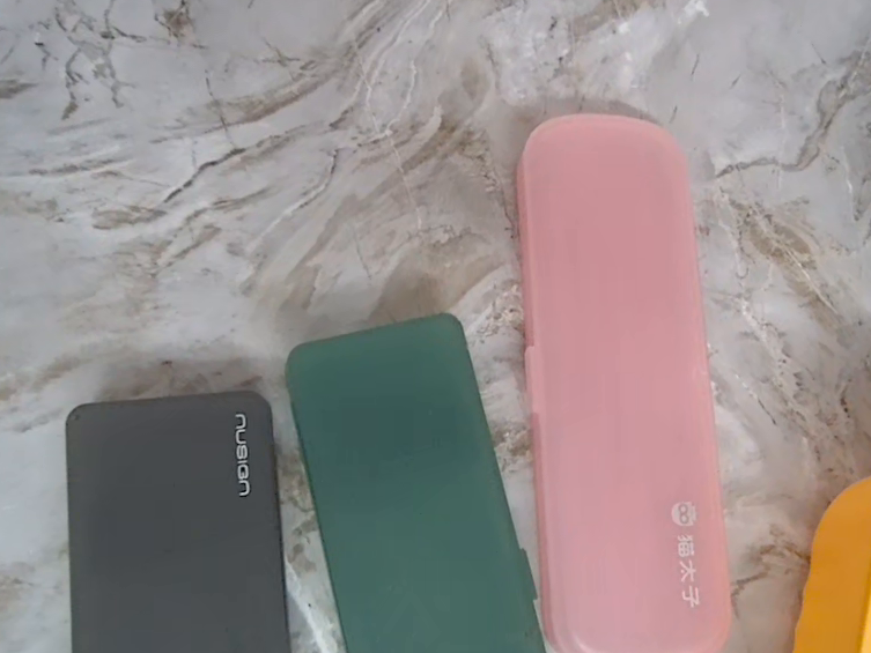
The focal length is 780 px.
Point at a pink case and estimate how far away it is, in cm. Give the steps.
Pixel: (637, 607)
Endpoints: (531, 400), (710, 389)
Apparent size = √((710 - 531)² + (400 - 389)²) = 179 px
Physical size ≈ 7.5 cm
Distance from the camera = focal length × physical size / apparent size = 780 × 7.5 / 179 = 32.7 cm
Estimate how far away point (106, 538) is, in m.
0.261
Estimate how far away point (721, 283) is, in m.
0.354
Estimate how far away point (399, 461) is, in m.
0.287
